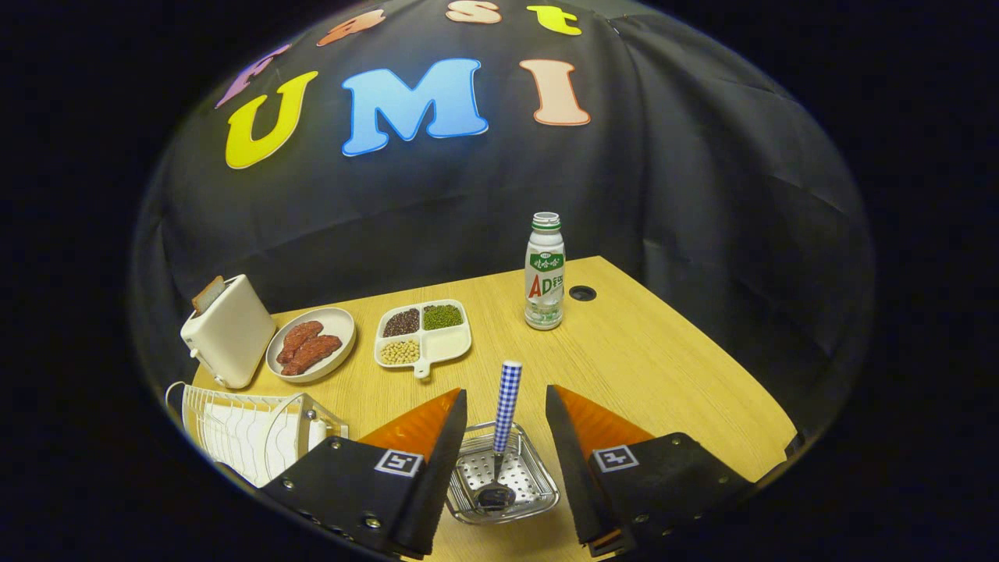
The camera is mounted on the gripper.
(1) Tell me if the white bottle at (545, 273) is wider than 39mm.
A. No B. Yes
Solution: B.
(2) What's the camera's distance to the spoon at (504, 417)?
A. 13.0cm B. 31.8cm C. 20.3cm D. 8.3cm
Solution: A.
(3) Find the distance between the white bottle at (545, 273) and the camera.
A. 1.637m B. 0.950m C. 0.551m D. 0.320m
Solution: D.
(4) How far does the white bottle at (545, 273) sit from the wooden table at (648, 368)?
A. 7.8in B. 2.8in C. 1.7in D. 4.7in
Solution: A.
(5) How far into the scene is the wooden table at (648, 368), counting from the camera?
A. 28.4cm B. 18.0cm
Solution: A.
